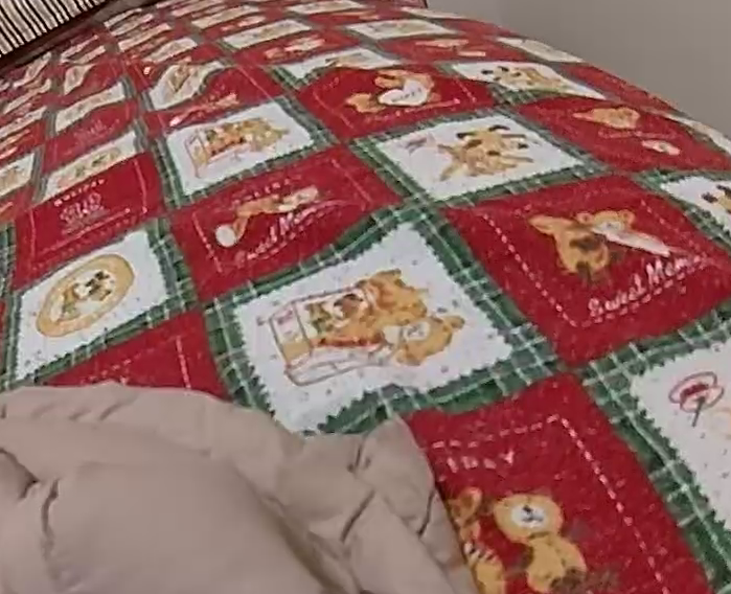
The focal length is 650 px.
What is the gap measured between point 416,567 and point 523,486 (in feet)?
0.13

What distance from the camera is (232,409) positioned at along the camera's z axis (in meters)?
0.15

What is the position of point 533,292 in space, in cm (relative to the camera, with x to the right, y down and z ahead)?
(5.2, -0.4, 19.6)

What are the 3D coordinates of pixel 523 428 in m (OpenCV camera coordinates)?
(0.040, 0.030, 0.154)

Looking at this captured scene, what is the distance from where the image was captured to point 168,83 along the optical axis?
0.49 m

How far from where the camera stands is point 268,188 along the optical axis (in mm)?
288

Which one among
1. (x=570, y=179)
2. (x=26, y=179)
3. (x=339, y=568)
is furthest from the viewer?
(x=26, y=179)

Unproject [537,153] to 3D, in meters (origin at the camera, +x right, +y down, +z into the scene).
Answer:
(0.077, -0.065, 0.271)

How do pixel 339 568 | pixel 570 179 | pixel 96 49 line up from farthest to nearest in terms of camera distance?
pixel 96 49, pixel 570 179, pixel 339 568

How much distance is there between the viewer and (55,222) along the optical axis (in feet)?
1.10

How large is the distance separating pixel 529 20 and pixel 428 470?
5.633ft

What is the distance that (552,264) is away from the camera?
20.5 cm

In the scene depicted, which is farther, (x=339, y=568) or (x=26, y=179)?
(x=26, y=179)

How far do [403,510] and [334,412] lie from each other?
0.04 metres

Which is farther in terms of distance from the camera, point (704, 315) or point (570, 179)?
point (570, 179)

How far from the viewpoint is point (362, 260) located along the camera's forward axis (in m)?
0.23

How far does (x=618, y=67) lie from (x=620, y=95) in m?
1.23

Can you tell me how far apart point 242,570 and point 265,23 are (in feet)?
2.05

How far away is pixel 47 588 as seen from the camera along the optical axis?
81 mm

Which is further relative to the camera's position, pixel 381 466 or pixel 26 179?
pixel 26 179

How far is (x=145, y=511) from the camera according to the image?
0.09m

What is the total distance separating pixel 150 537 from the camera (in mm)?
88

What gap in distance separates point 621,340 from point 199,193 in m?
0.21
